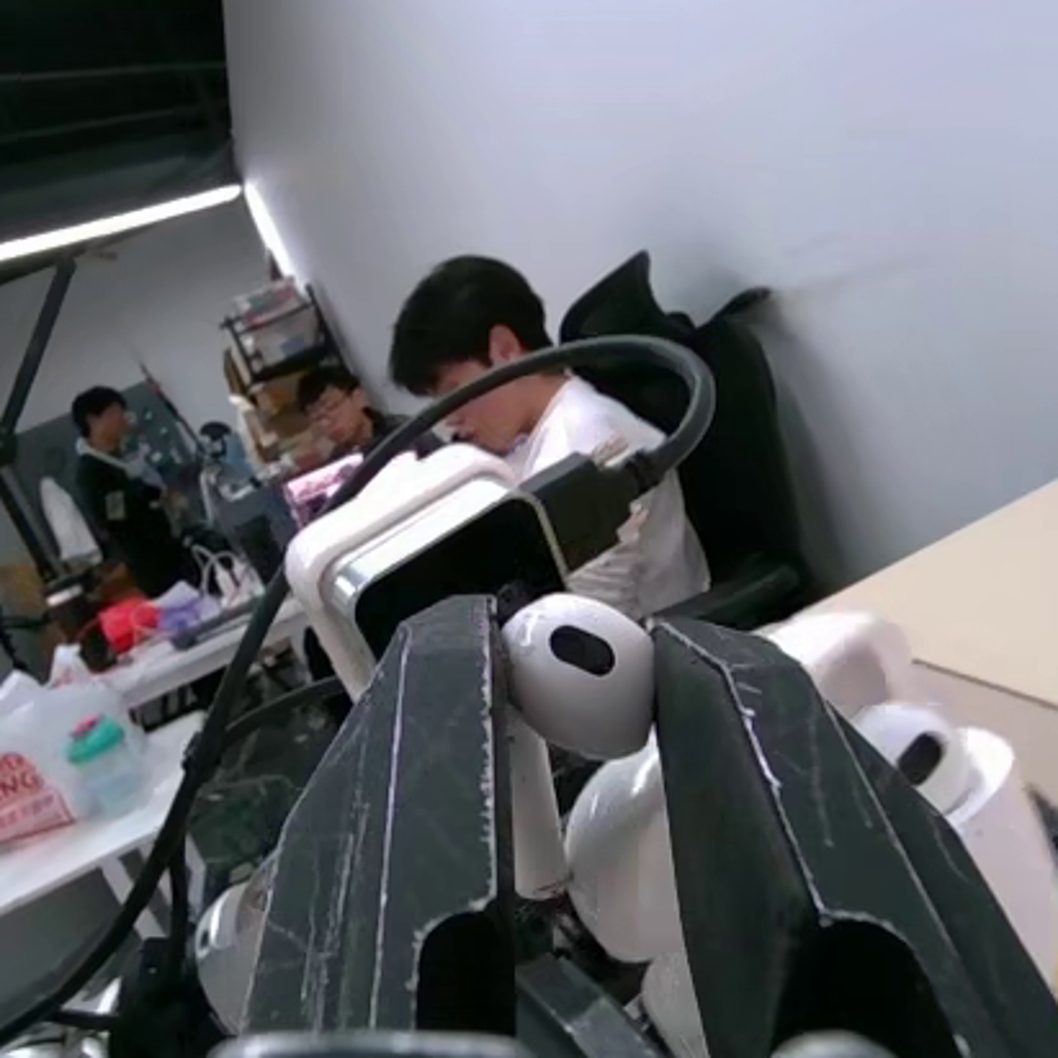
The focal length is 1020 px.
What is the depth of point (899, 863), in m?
0.064
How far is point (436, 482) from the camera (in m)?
0.193
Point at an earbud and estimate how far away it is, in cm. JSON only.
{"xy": [580, 660], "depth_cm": 9.7}
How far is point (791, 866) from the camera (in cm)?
6.3
